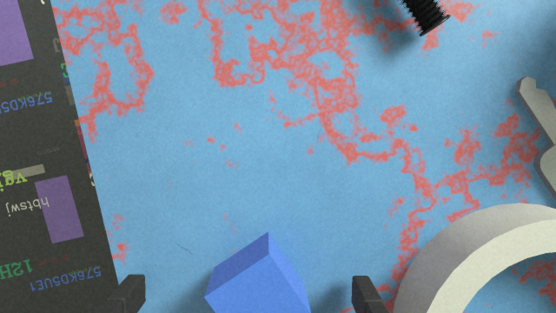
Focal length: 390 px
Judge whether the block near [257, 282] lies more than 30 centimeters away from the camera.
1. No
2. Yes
1
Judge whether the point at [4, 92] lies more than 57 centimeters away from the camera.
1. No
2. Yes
2
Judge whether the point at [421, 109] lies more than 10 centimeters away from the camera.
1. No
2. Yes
2
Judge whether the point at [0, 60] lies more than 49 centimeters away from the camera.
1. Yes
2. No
1
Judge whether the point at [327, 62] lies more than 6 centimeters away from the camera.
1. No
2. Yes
2
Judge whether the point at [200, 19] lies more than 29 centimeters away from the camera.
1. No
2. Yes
1
